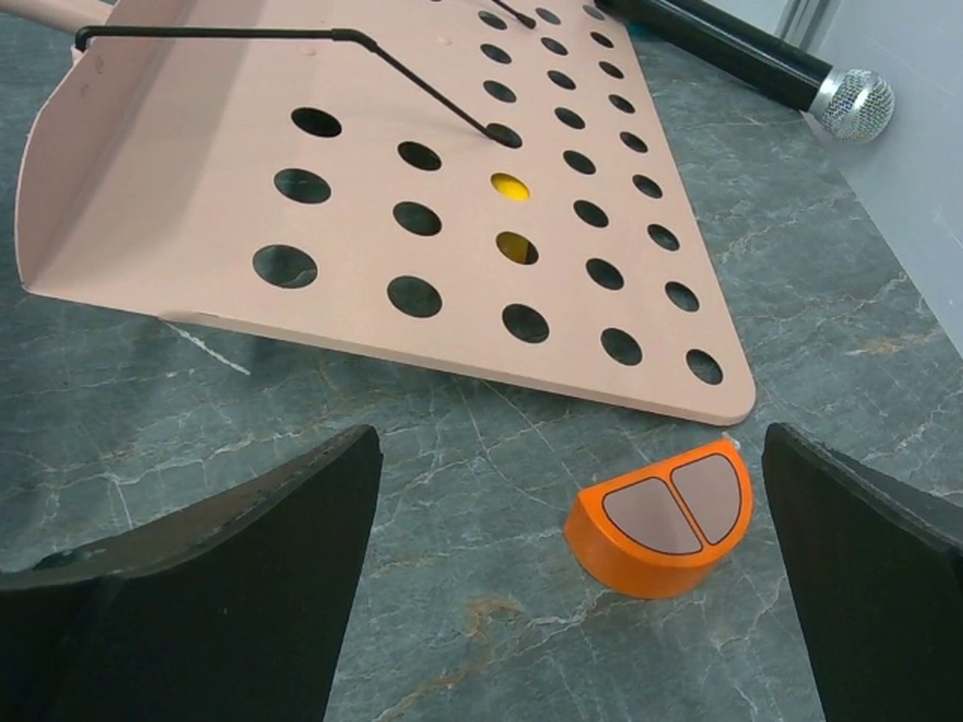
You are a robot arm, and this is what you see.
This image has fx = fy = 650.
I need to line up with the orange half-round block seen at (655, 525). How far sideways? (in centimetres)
right by 2.6 centimetres
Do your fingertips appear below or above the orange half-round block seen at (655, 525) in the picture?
above
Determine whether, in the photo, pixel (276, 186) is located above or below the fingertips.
above
